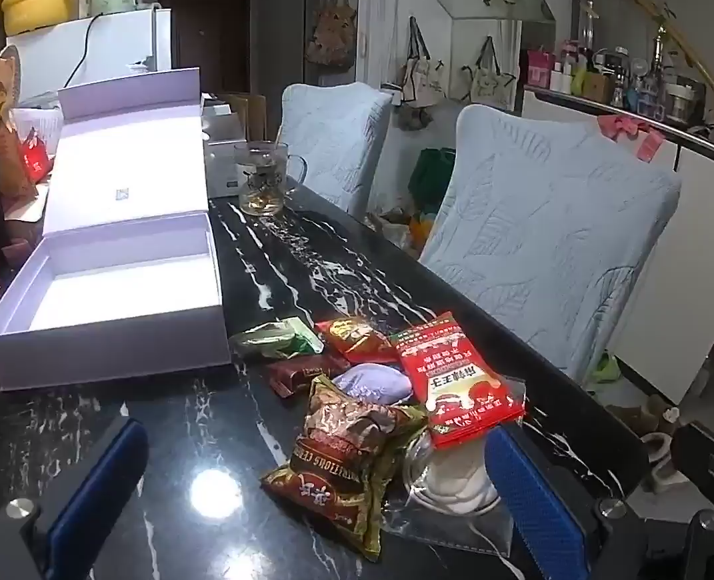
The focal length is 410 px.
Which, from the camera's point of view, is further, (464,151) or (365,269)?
(464,151)

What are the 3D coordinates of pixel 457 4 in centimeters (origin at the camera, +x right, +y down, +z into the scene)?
(65.7, -172.7, 199.9)

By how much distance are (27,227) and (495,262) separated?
0.731 meters

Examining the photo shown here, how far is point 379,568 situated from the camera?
0.615 feet

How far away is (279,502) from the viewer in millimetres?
220

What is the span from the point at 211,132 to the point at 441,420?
0.617 m

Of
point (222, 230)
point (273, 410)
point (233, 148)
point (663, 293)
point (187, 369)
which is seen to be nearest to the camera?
point (273, 410)

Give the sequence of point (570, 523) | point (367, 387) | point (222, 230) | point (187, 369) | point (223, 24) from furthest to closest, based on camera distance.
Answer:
point (223, 24) → point (222, 230) → point (187, 369) → point (367, 387) → point (570, 523)

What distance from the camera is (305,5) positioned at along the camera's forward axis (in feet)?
8.838

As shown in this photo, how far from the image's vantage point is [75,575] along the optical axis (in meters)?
0.051

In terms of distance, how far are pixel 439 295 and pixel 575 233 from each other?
292mm

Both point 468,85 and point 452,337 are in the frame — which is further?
point 468,85

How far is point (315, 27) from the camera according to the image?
2147 millimetres

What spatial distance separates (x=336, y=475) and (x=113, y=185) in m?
0.454

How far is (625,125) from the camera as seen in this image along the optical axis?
117.0 centimetres

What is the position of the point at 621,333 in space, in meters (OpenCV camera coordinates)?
(1.095, 0.167, 1.428)

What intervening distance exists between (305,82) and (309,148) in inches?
94.34

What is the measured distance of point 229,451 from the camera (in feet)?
0.816

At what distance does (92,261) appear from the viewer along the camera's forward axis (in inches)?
17.00

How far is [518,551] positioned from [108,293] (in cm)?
45.0

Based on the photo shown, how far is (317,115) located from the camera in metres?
0.976

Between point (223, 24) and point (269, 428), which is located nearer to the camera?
point (269, 428)

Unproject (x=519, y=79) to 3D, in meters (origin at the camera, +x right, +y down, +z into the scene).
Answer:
(1.139, -1.420, 2.372)
